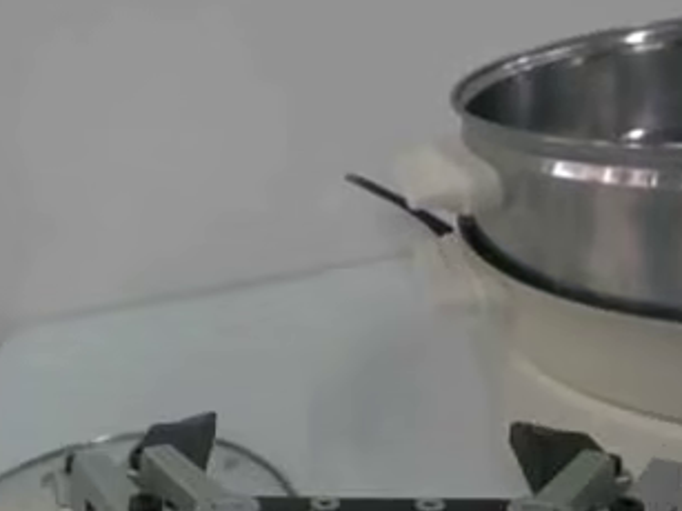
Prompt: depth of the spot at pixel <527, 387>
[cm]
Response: 36.0 cm

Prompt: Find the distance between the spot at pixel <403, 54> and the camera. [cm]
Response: 64.8 cm

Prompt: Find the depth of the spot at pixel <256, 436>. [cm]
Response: 49.3 cm

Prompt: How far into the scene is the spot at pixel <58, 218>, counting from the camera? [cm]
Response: 67.7 cm

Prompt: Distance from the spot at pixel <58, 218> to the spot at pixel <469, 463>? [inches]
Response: 17.6 in

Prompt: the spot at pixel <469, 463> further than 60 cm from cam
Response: nope

